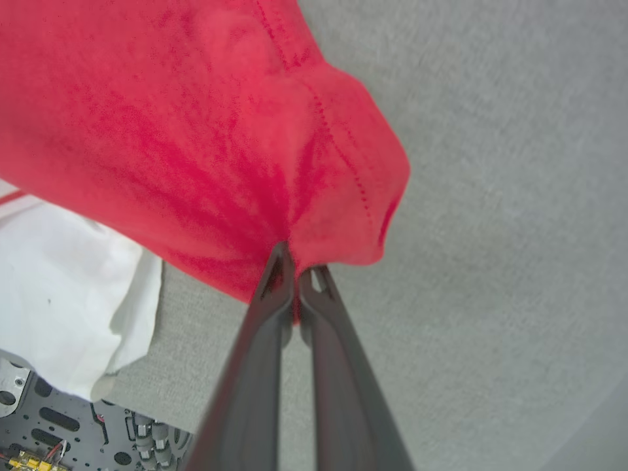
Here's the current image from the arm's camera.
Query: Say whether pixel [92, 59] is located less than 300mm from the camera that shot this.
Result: yes
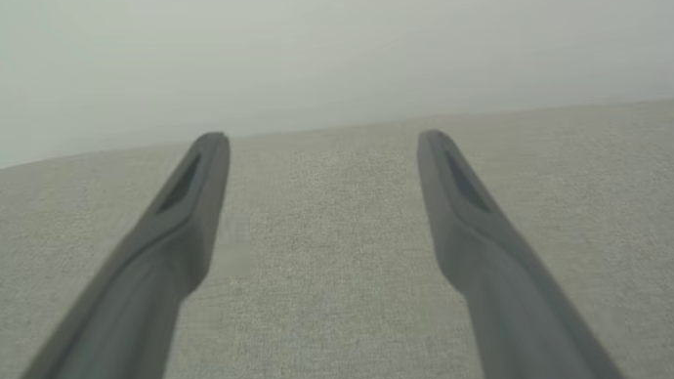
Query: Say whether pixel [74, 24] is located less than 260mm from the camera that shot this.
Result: no
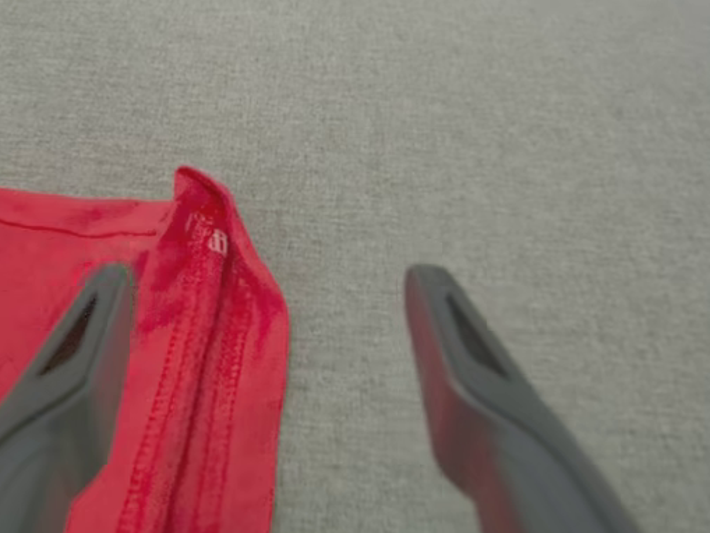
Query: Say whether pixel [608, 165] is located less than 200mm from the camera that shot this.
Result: no
